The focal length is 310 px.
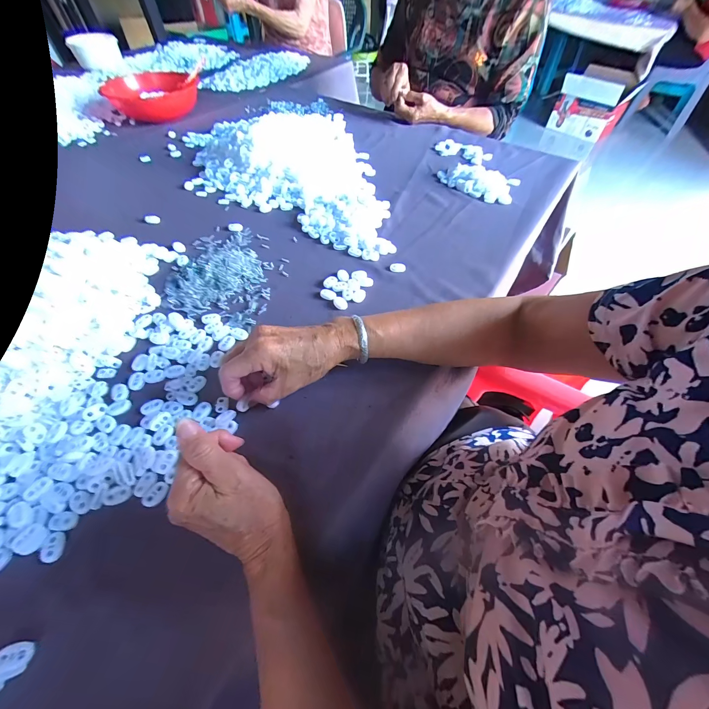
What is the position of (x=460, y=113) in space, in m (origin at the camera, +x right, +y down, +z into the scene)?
(0.287, -0.649, 0.829)

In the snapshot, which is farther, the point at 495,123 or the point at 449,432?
the point at 495,123

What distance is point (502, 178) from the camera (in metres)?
0.634

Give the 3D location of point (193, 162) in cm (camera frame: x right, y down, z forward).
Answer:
(-35.2, -42.1, 67.4)

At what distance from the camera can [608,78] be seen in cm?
187.3

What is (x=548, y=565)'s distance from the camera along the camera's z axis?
0.163 m

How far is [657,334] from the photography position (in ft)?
0.725

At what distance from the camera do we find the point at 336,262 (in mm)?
488

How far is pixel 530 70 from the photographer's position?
787mm

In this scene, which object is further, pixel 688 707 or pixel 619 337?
pixel 619 337

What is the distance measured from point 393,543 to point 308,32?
1.748 m

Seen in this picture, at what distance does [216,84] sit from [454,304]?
47.02 inches

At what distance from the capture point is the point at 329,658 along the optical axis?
21.2cm

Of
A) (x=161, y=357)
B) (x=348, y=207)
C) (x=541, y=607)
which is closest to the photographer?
(x=541, y=607)

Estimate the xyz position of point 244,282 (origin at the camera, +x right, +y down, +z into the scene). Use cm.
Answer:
(-16.2, -10.5, 45.2)

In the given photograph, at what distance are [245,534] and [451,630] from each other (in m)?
0.171

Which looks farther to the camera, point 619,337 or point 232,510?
point 619,337

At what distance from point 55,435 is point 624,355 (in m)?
0.528

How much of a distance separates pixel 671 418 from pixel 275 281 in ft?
1.442

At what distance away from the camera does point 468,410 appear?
1.370ft

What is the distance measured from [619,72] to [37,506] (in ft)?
10.121

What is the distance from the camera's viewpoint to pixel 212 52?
1.208 meters

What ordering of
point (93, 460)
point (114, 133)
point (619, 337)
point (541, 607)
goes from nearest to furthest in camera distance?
point (541, 607) < point (619, 337) < point (93, 460) < point (114, 133)
